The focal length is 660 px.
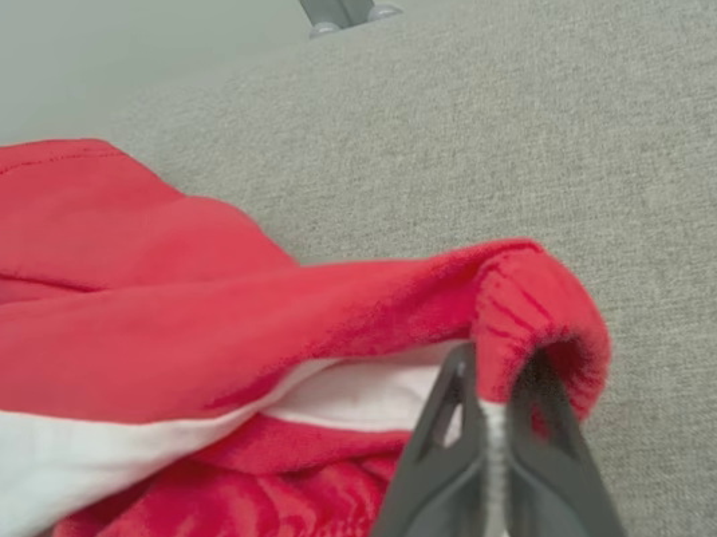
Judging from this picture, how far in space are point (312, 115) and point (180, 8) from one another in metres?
0.491

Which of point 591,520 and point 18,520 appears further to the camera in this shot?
point 18,520

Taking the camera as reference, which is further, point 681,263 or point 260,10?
point 260,10

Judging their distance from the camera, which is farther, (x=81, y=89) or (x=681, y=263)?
(x=81, y=89)

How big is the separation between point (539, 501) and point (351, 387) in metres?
0.057

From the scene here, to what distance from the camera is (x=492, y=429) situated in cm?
8.3

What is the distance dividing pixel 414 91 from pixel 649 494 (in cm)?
19.8

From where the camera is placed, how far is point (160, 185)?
0.900 feet

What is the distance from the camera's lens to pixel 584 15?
276 mm

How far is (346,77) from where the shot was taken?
1.073 feet

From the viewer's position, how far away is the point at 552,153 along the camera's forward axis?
0.726 ft

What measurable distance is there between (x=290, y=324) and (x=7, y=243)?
164mm

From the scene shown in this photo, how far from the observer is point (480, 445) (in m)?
0.078

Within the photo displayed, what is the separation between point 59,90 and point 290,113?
0.625m

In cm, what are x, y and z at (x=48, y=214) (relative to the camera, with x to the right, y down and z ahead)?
(-10.9, -1.9, 25.8)

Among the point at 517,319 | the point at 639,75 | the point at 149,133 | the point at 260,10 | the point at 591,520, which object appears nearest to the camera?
the point at 591,520

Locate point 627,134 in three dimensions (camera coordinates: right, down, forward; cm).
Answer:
(9.0, -4.5, 21.3)

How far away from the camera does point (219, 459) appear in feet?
0.443

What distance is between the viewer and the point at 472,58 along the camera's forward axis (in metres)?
0.287

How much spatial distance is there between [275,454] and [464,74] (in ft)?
0.666

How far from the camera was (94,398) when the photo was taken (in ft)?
0.487

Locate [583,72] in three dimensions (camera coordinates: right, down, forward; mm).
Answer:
(86, -75, 246)

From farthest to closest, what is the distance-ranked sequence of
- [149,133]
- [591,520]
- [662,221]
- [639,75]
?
[149,133] > [639,75] > [662,221] > [591,520]
